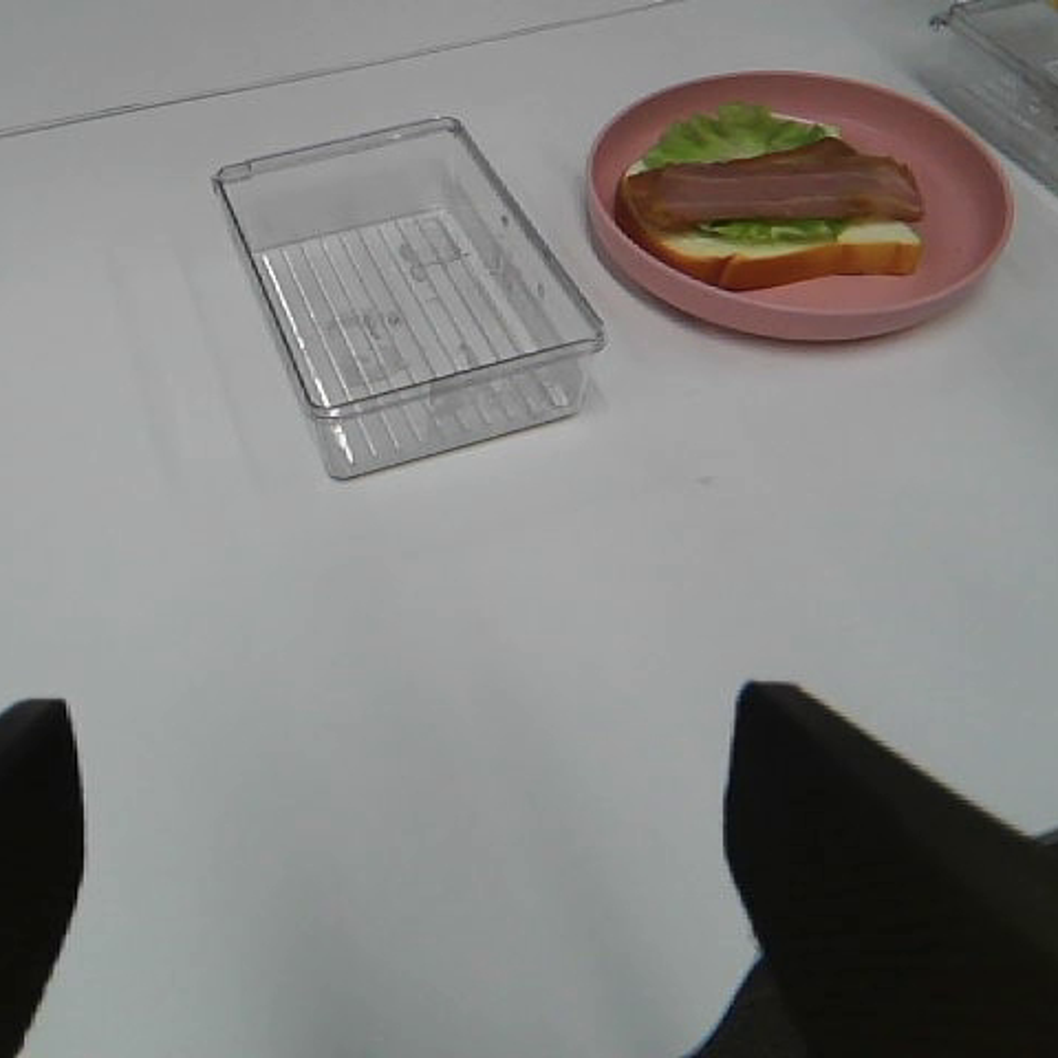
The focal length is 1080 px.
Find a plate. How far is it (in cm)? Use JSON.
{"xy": [962, 181], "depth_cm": 57.1}
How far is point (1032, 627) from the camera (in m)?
0.415
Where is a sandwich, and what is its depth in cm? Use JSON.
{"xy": [750, 199], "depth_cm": 54.7}
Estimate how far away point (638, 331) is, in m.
0.534
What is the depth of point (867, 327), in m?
0.508
